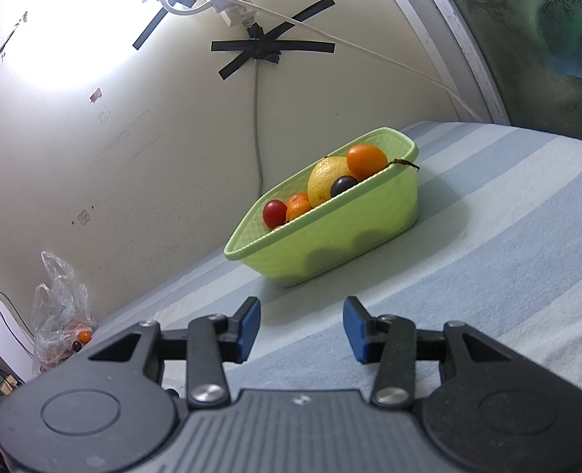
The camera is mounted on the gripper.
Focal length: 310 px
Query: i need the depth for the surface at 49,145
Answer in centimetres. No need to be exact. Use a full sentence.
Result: In camera coordinates, the surface at 49,145 has a depth of 52 cm.
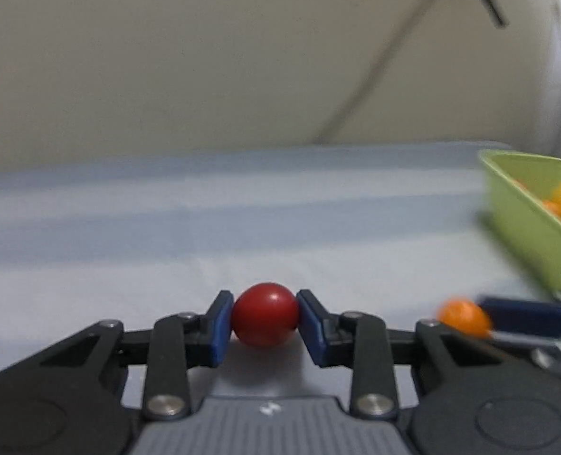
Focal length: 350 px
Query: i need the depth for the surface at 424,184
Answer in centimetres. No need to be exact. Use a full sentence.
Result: In camera coordinates, the surface at 424,184 has a depth of 32 cm.
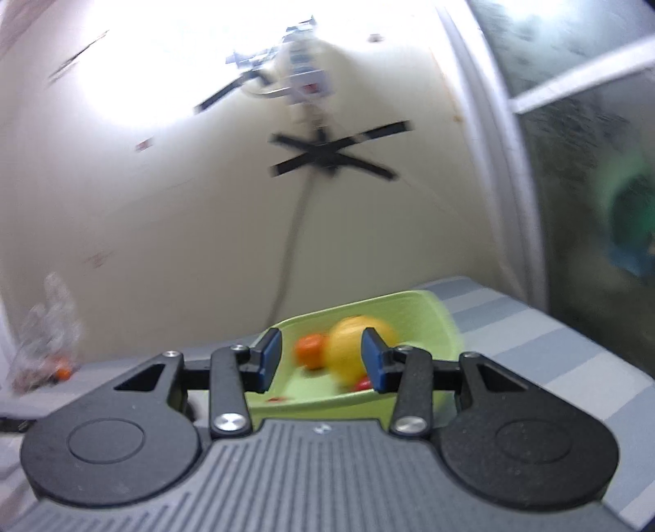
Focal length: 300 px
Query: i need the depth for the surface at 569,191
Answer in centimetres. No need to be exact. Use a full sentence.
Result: In camera coordinates, the surface at 569,191 has a depth of 31 cm.
